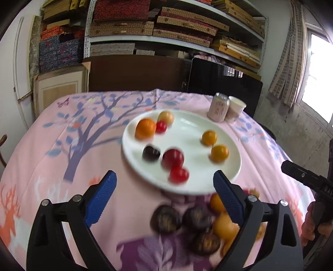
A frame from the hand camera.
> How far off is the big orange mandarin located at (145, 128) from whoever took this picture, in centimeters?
26.8 centimeters
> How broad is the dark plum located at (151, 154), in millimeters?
31 millimeters
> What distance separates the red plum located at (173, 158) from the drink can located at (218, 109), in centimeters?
28.0 centimeters
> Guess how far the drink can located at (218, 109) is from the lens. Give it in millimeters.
396 millimeters
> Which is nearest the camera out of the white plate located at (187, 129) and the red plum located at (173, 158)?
The red plum
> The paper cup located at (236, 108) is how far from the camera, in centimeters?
39.2 centimeters
